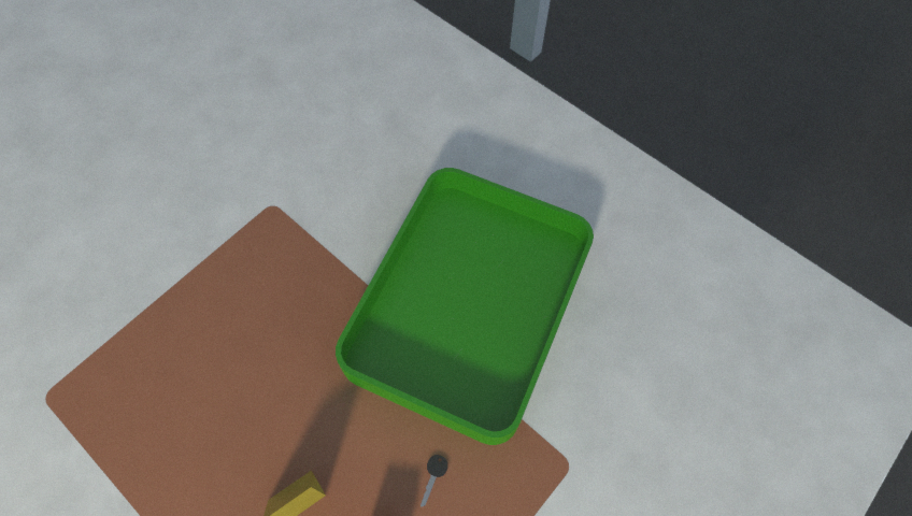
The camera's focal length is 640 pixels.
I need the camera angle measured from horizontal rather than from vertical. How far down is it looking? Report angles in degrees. Roughly 64 degrees
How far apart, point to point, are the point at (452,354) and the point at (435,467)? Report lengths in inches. Roughly 5 inches
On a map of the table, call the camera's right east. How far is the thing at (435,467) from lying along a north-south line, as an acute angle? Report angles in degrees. Roughly 12 degrees
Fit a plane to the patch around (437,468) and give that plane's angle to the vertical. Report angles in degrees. Roughly 90 degrees
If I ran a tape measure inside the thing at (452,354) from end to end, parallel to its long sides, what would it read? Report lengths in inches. Roughly 11 inches
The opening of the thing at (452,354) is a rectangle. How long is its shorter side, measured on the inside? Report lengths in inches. Roughly 8 inches
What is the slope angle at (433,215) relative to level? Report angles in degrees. Roughly 0 degrees
